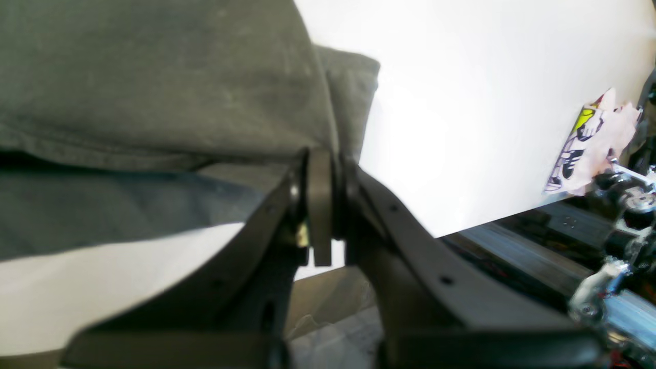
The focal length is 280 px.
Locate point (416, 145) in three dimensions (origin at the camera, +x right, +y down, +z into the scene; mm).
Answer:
(113, -50, 359)

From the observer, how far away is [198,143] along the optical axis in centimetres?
17.7

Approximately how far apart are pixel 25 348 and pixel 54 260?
70 mm

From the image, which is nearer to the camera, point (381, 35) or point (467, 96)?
point (381, 35)

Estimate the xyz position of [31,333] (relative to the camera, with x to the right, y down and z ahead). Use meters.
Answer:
(-0.199, 0.099, 0.183)

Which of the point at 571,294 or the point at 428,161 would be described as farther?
the point at 571,294

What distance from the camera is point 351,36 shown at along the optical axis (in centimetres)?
25.6

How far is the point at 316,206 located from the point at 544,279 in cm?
80.8

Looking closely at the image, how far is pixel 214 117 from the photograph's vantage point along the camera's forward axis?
177 mm

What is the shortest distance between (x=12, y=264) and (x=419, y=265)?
236 millimetres

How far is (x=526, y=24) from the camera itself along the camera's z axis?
38.7 cm

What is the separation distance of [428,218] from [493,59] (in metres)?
0.238

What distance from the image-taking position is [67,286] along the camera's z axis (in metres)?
0.185

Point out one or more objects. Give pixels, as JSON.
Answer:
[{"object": "T-shirt", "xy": [154, 77]}, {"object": "torn printed sticker", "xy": [589, 143]}]

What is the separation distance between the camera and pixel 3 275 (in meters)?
0.165

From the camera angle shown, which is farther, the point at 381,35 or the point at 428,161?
the point at 428,161

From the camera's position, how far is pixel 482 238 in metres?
0.784

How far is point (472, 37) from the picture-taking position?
0.347m
